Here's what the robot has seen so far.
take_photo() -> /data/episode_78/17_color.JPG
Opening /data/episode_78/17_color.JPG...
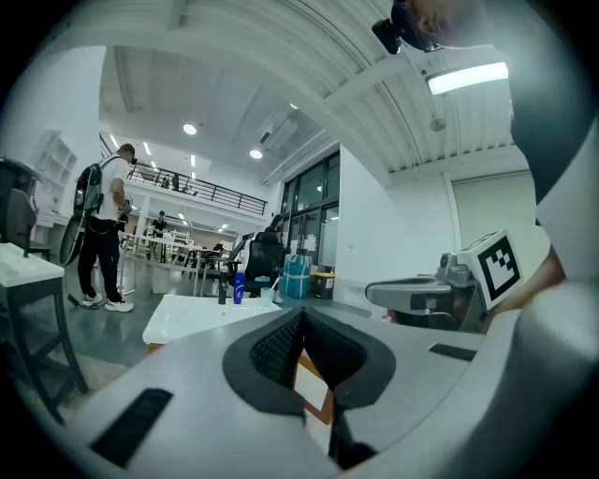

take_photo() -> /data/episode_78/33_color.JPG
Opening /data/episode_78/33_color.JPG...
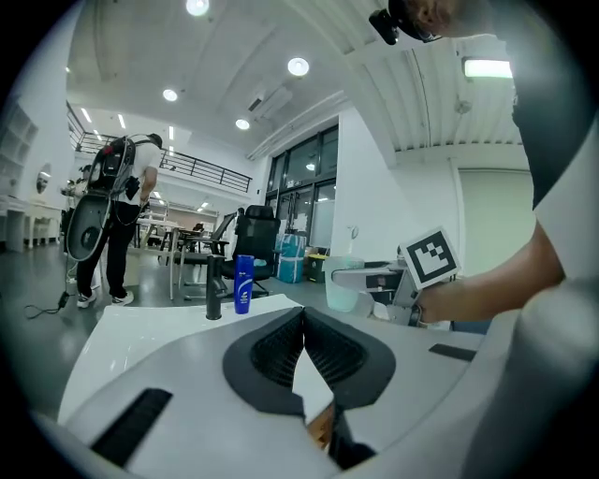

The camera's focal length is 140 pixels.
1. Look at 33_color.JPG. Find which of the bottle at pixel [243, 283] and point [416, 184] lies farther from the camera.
Point [416, 184] is the farther one.
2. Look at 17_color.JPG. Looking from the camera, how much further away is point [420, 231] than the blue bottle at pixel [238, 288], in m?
Roughly 1.19 m.
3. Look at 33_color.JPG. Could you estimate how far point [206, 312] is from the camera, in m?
The camera is 0.32 m from point [206, 312].
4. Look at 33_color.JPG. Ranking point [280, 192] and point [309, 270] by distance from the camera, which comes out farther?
Point [280, 192].
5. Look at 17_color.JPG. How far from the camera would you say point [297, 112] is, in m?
Depth: 3.64 m.
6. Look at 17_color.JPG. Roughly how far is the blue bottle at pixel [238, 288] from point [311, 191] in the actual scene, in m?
roughly 4.63 m
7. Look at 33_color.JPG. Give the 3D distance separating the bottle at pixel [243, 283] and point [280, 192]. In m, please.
approx 4.73 m
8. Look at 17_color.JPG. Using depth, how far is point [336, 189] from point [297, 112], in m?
Approximately 2.84 m.
